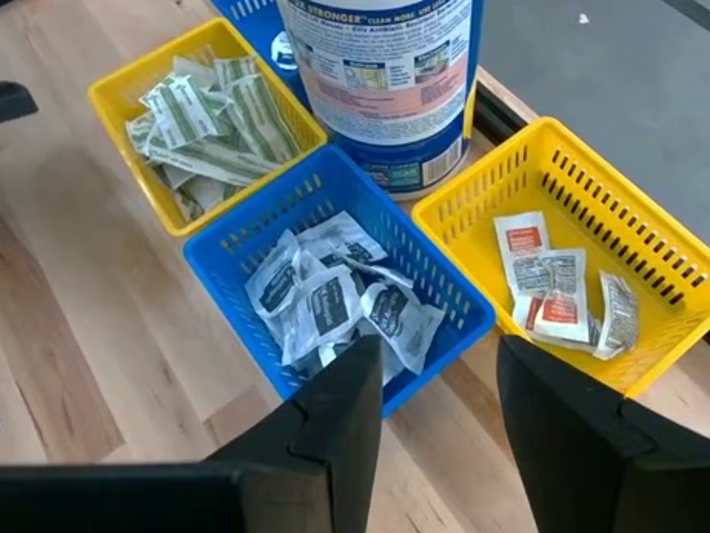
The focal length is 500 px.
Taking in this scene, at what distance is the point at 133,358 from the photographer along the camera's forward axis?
0.339m

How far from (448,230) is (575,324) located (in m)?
0.097

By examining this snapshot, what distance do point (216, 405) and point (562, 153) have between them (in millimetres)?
269

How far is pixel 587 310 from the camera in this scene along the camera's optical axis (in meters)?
0.294

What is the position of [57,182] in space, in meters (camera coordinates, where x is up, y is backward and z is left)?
(0.066, -0.410, 0.233)

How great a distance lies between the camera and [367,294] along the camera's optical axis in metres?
0.283

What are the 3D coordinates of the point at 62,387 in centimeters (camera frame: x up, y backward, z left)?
(-7.9, -33.8, 18.9)

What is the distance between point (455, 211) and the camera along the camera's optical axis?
311 millimetres

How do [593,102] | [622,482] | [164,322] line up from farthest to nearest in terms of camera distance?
[593,102] > [164,322] > [622,482]

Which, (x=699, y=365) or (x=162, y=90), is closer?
(x=699, y=365)

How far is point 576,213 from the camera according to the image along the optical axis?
318mm

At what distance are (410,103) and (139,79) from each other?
22.4 centimetres

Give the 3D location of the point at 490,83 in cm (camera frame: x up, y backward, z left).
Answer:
(14.3, -38.1, -10.6)

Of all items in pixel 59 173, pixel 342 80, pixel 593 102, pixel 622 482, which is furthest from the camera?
pixel 593 102

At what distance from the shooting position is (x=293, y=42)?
0.260 meters

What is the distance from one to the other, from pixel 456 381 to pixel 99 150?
1.104ft

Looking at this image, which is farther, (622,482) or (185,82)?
(185,82)

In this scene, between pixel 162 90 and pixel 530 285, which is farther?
pixel 162 90

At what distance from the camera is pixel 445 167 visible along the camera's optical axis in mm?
332

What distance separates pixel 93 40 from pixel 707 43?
170.5cm

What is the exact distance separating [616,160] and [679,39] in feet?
1.724

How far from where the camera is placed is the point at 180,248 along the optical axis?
0.370m

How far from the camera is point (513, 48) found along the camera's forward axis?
1.531 meters
